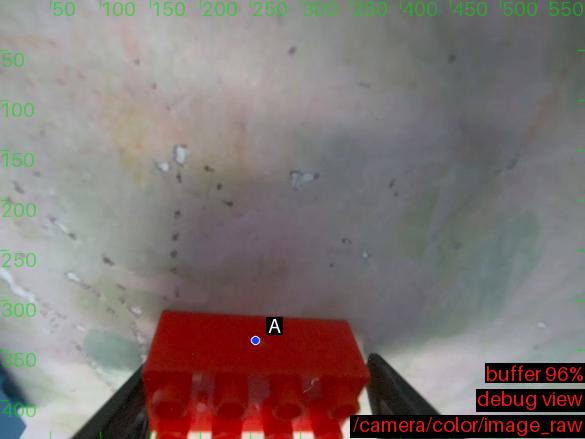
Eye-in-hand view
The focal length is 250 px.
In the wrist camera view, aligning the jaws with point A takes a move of 0.1 cm left and 2.2 cm up.
